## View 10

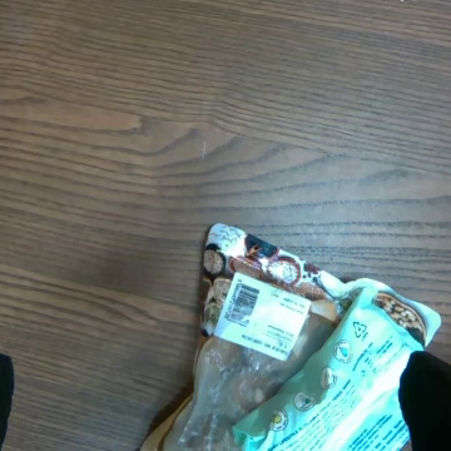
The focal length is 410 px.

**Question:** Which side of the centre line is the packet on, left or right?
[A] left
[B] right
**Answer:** [B]

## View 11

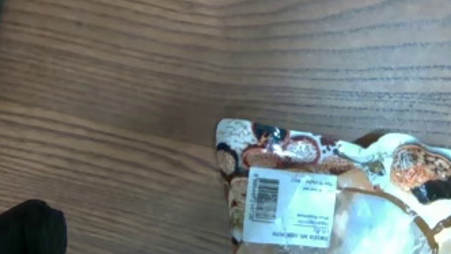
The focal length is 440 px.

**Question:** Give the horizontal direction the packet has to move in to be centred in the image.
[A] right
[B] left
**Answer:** [B]

